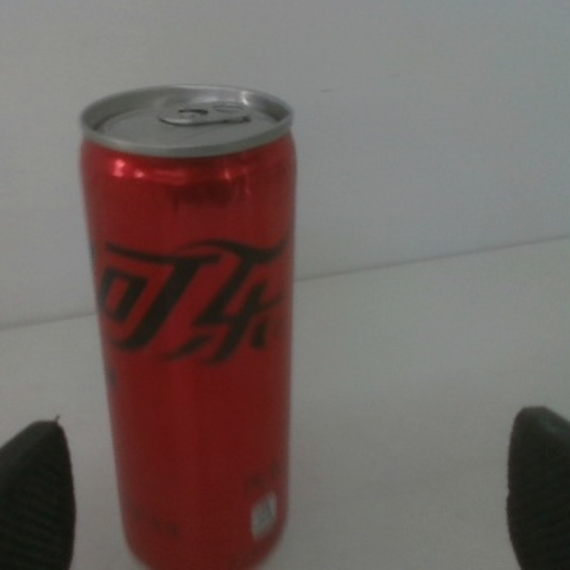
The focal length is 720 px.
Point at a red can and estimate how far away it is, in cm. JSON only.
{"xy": [187, 152], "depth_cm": 16.3}
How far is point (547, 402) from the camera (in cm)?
32.4
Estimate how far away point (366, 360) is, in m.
0.348
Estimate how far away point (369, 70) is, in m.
0.376
